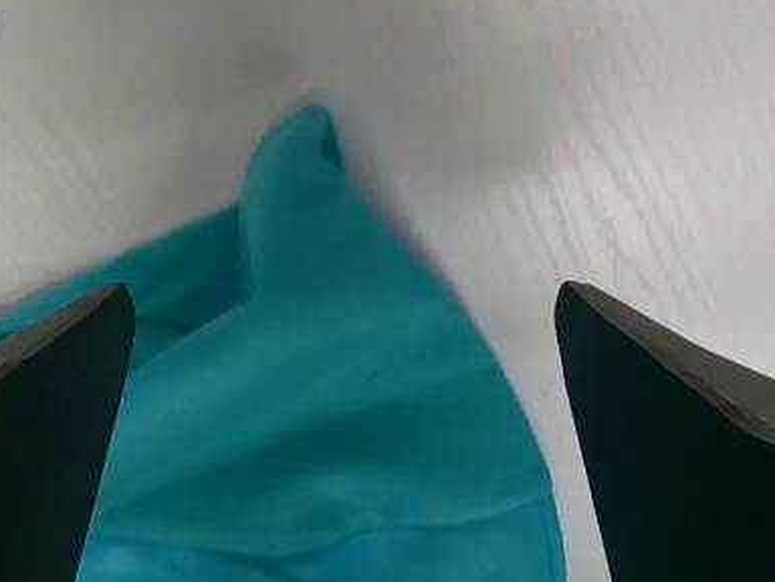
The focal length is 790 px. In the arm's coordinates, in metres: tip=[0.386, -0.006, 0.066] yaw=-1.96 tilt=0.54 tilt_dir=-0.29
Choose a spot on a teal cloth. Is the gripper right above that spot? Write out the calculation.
Teal cloth: at (325, 512)
Spot straight below the gripper: (355, 223)
Gap right in the picture ~ -0.008 m
Gap up in the picture ~ -0.082 m
Picture right, in the arm's axes = (cos(yaw), sin(yaw)) = (cos(-1.96), sin(-1.96)) = (-0.379, -0.925)
Picture up, in the arm's axes = (-sin(yaw), cos(yaw)) = (0.925, -0.379)
Move = gap right * picture right + gap up * picture up = -0.008 * (-0.379, -0.925) + (-0.082) * (0.925, -0.379) = (-0.073, 0.038) m
Target = tip + move = (0.386, -0.006) + (-0.073, 0.038) = (0.313, 0.032) m
Distance to move = sqrt((-0.073)**2 + 0.038**2) = 0.082 m
Lined up (within 0.02 m)? 0.082 >= 0.02, so no
